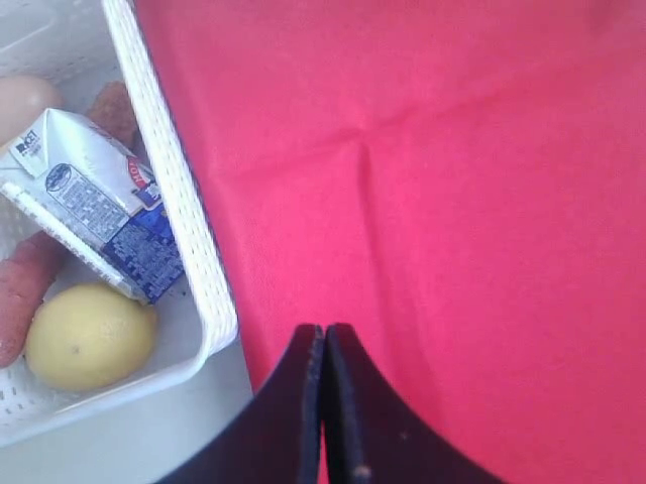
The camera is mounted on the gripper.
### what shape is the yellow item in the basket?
It's a rounded oval.

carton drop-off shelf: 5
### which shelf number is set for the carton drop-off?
The carton drop-off is shelf 5.

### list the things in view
red cloth, white basket, carton, yellow oval item, reddish-brown long item, brown lumpy item, tan rounded item, dark gripper

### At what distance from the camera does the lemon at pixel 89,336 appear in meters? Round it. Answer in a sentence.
Judging by eye, the lemon at pixel 89,336 is 0.25 m from the camera.

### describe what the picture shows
A dark gripper points at a red cloth, next to a white basket holding a small carton and several food-like items.

